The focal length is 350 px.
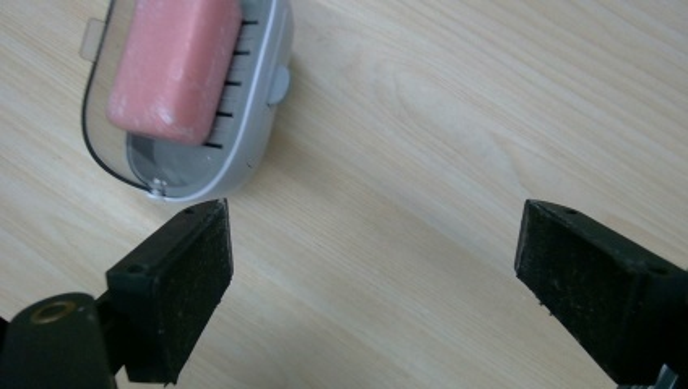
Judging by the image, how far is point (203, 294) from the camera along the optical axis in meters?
0.08

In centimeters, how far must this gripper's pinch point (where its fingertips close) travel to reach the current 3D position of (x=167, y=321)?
6.5

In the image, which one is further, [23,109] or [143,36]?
[23,109]

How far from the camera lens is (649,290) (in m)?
0.06

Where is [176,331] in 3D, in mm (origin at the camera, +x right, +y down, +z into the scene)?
(-32, 27, 68)

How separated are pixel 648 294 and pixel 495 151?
0.17m

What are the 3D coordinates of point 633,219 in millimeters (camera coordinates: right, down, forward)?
(180, 16, 217)

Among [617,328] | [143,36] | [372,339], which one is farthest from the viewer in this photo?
[372,339]

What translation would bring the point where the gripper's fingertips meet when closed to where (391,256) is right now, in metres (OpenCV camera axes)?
(0.021, 0.032, 0.104)

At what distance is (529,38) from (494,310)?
0.17 meters

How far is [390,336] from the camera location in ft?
0.70

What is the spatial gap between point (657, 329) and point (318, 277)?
172 millimetres

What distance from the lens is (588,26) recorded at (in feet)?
0.73

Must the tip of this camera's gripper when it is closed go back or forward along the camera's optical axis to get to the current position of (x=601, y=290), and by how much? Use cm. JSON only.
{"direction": "back", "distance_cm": 4.4}

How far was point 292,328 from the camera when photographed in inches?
8.45

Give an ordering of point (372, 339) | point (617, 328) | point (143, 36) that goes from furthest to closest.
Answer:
1. point (372, 339)
2. point (143, 36)
3. point (617, 328)

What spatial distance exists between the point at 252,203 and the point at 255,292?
55mm

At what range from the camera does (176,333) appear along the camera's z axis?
0.223 ft

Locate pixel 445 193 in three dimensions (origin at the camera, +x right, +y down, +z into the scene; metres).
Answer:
(0.063, 0.000, 0.218)

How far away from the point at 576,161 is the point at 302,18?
0.20 m

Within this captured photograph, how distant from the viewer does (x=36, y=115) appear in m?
0.22

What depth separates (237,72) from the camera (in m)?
0.18

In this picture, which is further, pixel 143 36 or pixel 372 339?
pixel 372 339

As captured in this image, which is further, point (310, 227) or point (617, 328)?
point (310, 227)

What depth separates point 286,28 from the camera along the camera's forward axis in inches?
6.90

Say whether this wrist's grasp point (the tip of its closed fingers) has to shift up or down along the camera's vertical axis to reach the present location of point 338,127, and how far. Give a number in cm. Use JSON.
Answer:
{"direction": "up", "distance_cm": 4.8}

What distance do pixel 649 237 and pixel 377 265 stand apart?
0.555 ft
